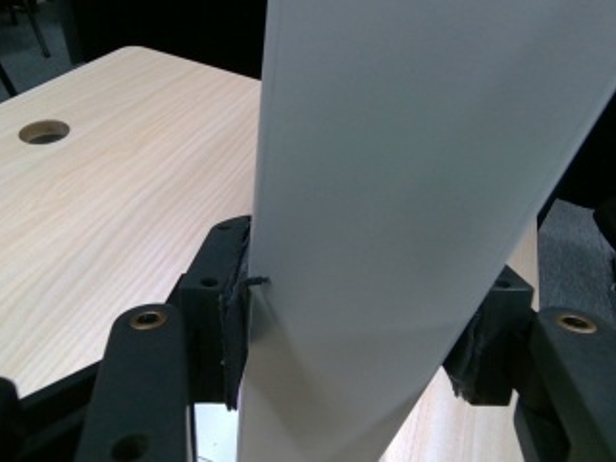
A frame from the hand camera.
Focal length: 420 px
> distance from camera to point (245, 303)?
8.5 cm.
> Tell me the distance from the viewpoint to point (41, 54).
180.6 cm.
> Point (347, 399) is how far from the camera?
9.5 cm.
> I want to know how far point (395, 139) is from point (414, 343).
4.3 cm.
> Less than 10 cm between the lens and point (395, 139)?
Yes.
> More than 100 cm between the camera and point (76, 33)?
Yes.
